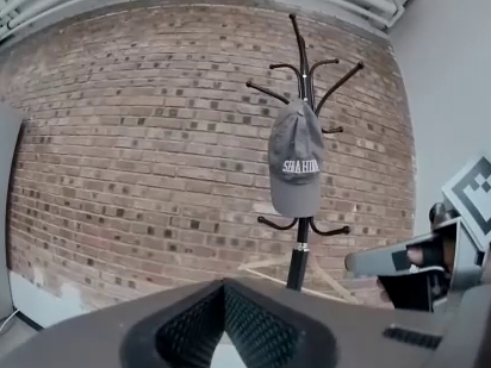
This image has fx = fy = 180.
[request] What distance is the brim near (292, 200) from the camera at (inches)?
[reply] 16.4 in
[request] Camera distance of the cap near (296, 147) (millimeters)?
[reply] 382 mm
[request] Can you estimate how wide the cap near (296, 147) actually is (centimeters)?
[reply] 12.9 cm
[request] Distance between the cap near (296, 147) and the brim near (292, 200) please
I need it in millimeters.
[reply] 127 mm
